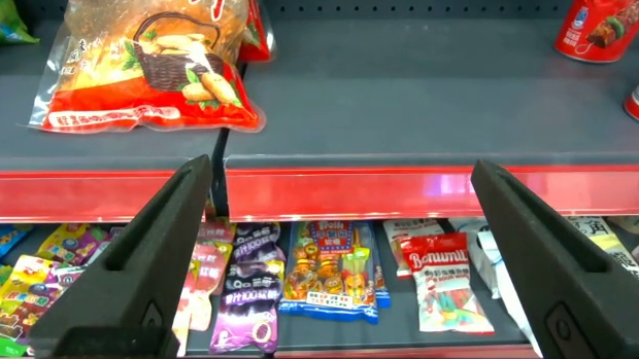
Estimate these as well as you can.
From where the picture was taken, the point at <570, 107> is about 29.1 cm away.
Of the point at <352, 102> and the point at <154, 211>, the more distant from the viewpoint is the point at <352, 102>.
Going straight from the point at <190, 52> to the point at <154, 211> covers 17.8 cm.
The point at <461, 39> sits 37.1 cm from the camera.
The real-world distance between the point at <570, 107> and the point at <552, 108> is approximately 1.7 cm.
From where the picture was taken, the point at <135, 187> is about 22.4 cm away.
